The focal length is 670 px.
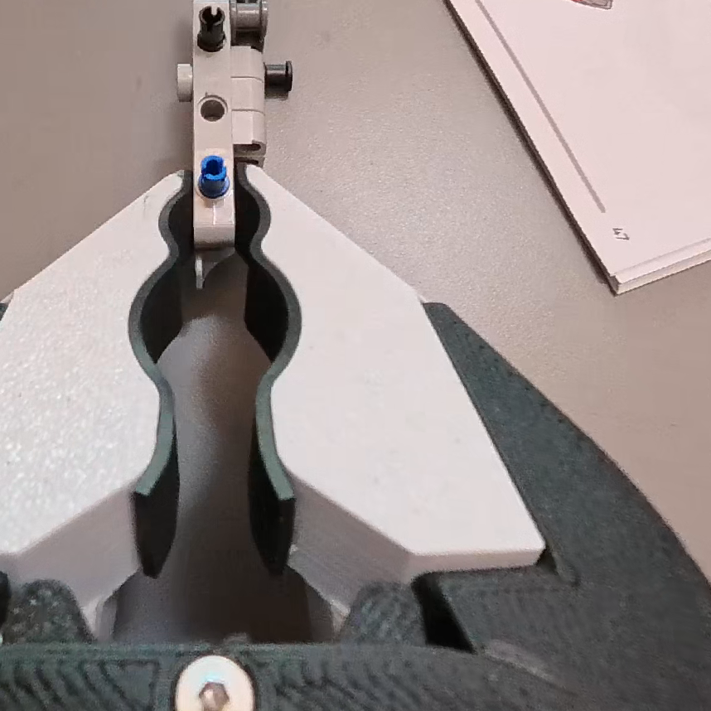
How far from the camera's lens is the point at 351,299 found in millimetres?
97

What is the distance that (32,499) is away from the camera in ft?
0.217

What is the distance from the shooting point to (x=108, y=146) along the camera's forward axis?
0.151m

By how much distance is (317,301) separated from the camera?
0.096 metres

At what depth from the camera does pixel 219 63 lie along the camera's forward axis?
12.5 cm

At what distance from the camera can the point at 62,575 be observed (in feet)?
0.218

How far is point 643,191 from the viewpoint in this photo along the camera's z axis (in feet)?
0.556

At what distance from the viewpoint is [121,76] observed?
154 millimetres
